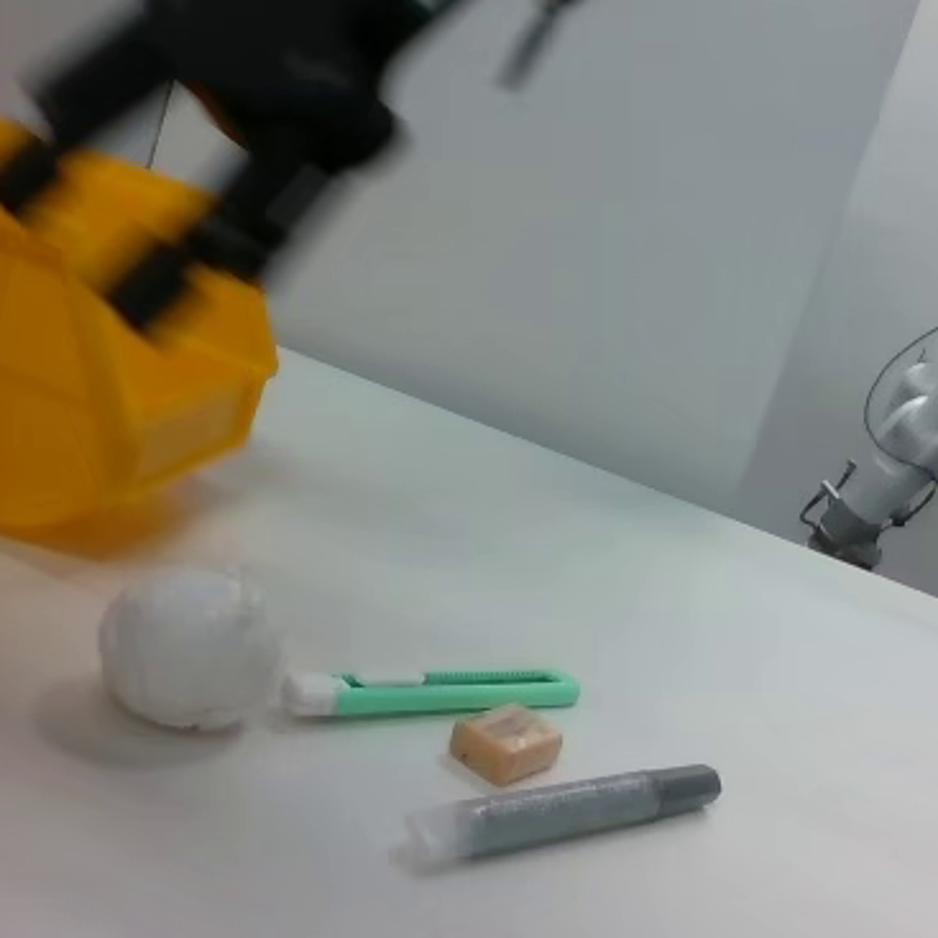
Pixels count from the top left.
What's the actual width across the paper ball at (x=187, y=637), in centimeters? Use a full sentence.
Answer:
The physical width of the paper ball at (x=187, y=637) comes out to 5.2 centimeters.
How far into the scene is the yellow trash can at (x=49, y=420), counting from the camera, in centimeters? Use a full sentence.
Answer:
The distance between the lens and the yellow trash can at (x=49, y=420) is 53.4 centimeters.
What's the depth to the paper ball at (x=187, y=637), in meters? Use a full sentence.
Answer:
The distance from the camera to the paper ball at (x=187, y=637) is 0.440 meters.
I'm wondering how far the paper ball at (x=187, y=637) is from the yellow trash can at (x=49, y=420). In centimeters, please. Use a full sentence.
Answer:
The straight-line distance between the yellow trash can at (x=49, y=420) and the paper ball at (x=187, y=637) is 12.4 centimeters.
